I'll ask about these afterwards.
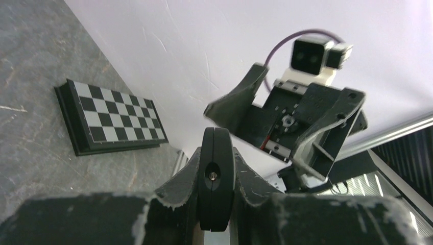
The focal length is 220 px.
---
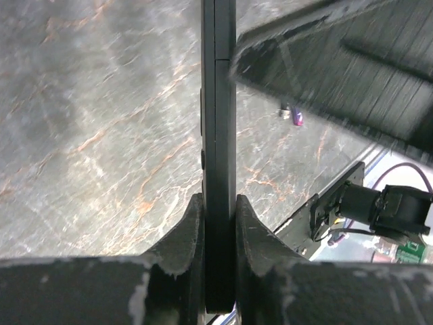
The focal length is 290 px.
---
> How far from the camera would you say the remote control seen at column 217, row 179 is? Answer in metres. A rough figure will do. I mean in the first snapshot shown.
~0.09 m
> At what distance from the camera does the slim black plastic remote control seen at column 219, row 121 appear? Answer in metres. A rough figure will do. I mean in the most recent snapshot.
~0.10 m
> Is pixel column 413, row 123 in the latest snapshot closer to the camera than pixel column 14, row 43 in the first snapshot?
yes
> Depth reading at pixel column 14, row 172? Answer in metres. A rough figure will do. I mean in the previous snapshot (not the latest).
~0.33 m
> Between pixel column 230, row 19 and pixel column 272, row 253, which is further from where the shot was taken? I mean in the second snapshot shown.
pixel column 230, row 19
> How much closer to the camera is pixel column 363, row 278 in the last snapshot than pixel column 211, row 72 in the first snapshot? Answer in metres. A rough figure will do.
0.71 m
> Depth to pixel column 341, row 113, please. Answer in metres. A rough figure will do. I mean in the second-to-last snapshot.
~0.22 m
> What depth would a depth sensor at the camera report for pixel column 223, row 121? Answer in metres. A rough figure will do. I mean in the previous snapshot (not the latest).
~0.25 m
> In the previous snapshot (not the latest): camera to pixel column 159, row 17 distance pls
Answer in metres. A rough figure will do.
~0.67 m
